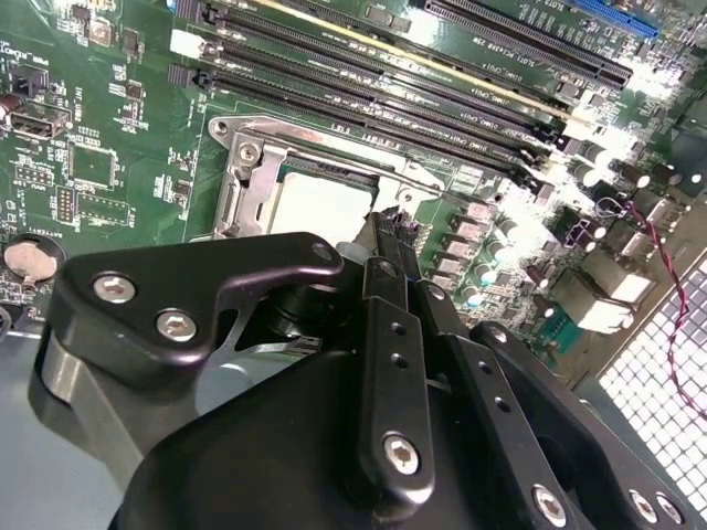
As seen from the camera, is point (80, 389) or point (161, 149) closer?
point (80, 389)

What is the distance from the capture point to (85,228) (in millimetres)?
187

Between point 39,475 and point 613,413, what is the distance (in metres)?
0.253

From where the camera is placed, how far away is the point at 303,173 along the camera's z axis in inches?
7.06

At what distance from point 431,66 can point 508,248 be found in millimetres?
94

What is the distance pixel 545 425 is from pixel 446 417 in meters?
0.029

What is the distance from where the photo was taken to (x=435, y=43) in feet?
0.537

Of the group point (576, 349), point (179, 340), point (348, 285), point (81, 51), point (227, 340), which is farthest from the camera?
point (576, 349)

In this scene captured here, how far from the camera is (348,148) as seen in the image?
18.1cm

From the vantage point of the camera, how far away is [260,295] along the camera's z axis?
3.88 inches

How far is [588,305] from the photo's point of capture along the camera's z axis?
0.214 meters

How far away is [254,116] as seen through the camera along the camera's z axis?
0.169 metres

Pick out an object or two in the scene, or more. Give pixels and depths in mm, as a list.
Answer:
- cpu [315, 204]: 186 mm

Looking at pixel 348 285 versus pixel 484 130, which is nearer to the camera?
pixel 348 285

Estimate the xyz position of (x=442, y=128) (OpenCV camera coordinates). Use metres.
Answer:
(0.037, -0.055, 0.180)

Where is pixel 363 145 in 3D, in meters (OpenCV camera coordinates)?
(0.005, -0.048, 0.181)

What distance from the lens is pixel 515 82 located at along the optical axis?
17.5 centimetres

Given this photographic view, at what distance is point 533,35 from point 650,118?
3.03 inches
